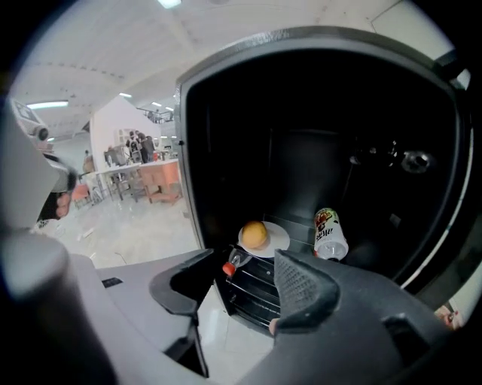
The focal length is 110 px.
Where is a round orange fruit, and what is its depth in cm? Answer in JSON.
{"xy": [255, 234], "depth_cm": 28.8}
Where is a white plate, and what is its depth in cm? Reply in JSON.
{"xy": [274, 238], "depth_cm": 33.4}
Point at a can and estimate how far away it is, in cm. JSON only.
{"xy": [330, 234], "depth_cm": 23.3}
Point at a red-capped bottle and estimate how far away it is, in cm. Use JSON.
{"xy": [230, 265], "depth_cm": 29.8}
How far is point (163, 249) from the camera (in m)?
1.16
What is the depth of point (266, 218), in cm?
50.1
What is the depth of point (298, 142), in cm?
34.8
